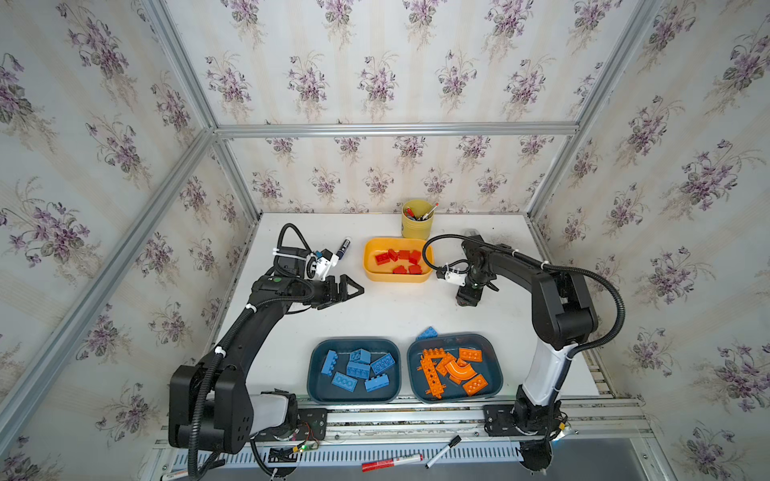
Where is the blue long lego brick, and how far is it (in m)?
(355, 369), 0.806 m
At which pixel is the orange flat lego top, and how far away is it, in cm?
(474, 385), 79.7 cm
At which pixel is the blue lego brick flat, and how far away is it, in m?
(331, 357), 0.822 m
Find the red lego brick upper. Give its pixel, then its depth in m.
(381, 259), 1.063 m
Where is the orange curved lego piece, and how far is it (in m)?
(458, 371), 0.809 m
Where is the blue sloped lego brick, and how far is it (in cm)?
(363, 356), 82.9 cm
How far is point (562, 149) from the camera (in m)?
1.051
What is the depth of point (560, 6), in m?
0.768
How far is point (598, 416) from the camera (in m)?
0.774
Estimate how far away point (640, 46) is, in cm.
78.3
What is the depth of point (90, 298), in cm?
53.9
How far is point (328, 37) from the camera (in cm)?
80.6
